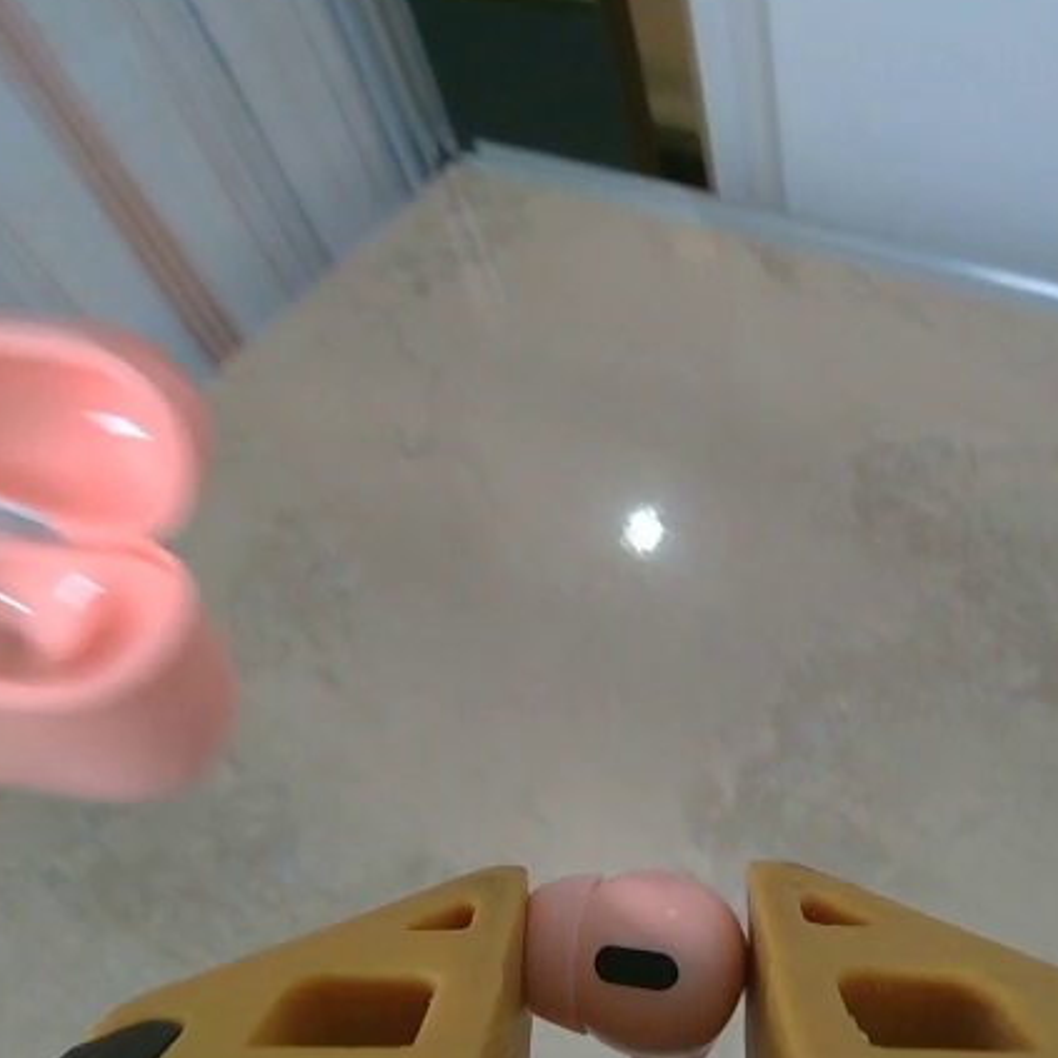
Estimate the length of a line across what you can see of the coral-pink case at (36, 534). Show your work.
True span: about 5.0 cm
Edges: (36, 326), (36, 789)
Apparent span = 789 - 326 = 463 px
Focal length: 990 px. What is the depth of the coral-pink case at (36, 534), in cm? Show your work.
Depth = focal length * true span / apparent span = 990 * 5.0 / 463 = 10.7 cm
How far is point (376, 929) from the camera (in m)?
0.078
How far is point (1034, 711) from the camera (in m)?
0.439
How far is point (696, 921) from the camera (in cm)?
8.3
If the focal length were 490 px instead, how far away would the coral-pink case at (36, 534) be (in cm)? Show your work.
Depth = focal length * true span / apparent span = 490 * 5.0 / 463 = 5.3 cm
